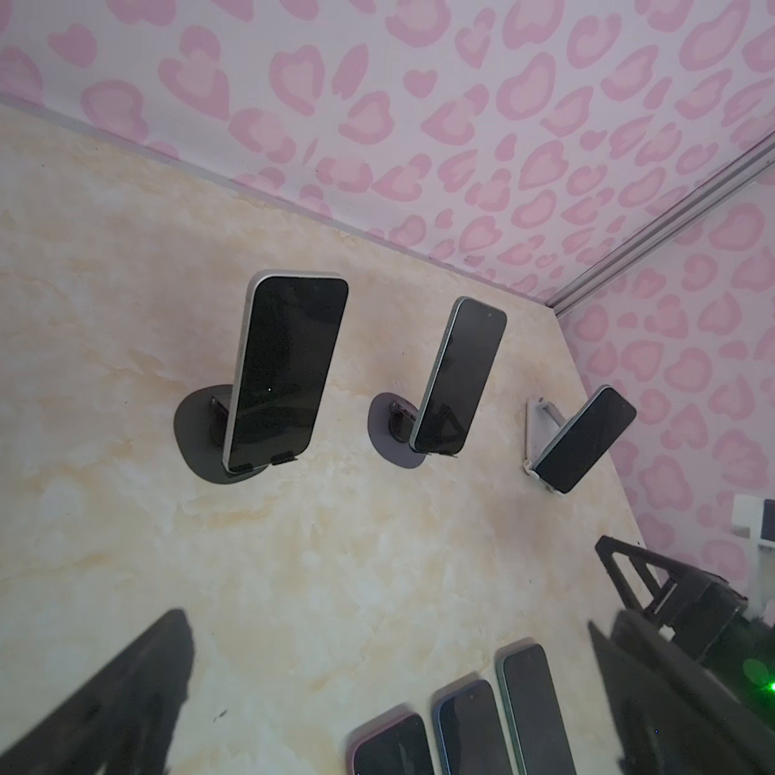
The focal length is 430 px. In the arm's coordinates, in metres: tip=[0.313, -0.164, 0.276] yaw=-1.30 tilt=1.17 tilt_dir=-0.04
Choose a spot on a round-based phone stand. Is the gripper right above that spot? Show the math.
Round-based phone stand: at (393, 415)
Going straight down, the gripper lands at: (141, 687)
Offset right in the image ~ 0.185 m
Offset up in the image ~ 0.243 m
Image right, in the arm's axes = (cos(yaw), sin(yaw)) = (cos(-1.30), sin(-1.30)) = (0.267, -0.964)
Image up, in the arm's axes = (-sin(yaw), cos(yaw)) = (0.964, 0.267)
Move = offset right * image right + offset up * image up = 0.185 * (0.267, -0.964) + 0.243 * (0.964, 0.267) = (0.284, -0.113) m
Goal = tip + move = (0.313, -0.164) + (0.284, -0.113) = (0.597, -0.277) m
Length of the move = sqrt(0.284**2 + (-0.113)**2) = 0.306 m
Lined up (within 0.02 m)? 0.306 >= 0.02, so no
